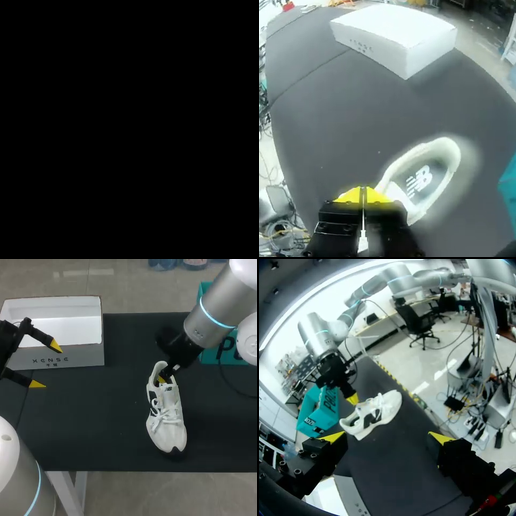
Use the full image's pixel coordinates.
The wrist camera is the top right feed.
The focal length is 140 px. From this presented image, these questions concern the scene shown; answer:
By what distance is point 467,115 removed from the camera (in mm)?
308

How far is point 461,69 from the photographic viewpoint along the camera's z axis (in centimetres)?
37.6

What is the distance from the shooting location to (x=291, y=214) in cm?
72.2

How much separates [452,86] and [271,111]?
22.63 inches

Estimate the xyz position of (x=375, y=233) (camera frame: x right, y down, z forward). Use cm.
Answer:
(-0.4, 5.7, 6.1)

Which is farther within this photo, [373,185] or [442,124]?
[442,124]

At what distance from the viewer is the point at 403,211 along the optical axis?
7.7 cm

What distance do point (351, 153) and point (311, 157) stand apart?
9.8cm

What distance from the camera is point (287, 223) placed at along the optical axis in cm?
64.9

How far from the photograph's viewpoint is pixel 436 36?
0.303 metres

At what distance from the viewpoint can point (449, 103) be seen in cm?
32.3

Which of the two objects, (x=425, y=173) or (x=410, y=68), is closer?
(x=425, y=173)

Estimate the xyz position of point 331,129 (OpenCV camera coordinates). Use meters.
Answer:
(-0.130, 0.001, 0.305)

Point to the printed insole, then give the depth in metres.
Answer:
(420,177), 0.214 metres

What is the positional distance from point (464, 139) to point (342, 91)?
0.326 meters

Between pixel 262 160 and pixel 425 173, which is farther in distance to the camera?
pixel 262 160

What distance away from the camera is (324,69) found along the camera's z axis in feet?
1.310

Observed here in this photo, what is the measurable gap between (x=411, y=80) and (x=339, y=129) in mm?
226
